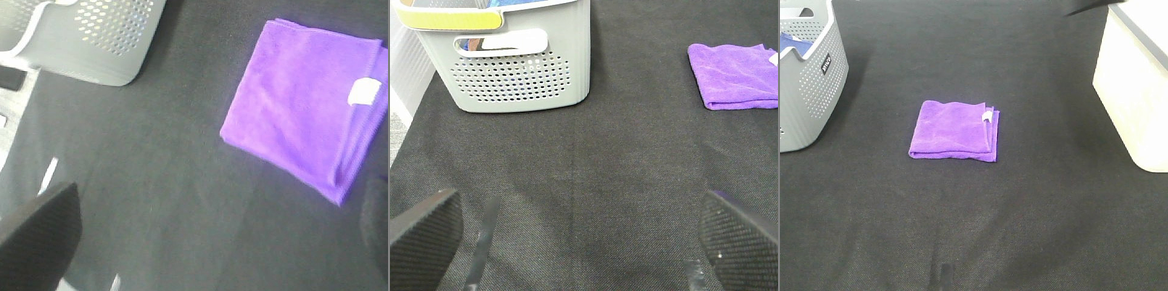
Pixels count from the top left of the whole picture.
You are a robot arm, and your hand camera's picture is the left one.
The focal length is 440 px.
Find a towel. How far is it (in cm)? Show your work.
Pixel: (312, 112)
Edge pixels: (278, 166), (343, 34)
Apparent size = √((343 − 278)² + (166 − 34)²) = 147 px
Real size ≈ 14.8 cm
Distance from the camera = focal length × real size ÷ apparent size = 440 × 14.8 ÷ 147 = 44.3 cm
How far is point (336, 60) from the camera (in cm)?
44.2
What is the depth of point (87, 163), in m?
0.577
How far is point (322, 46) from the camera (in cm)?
45.4
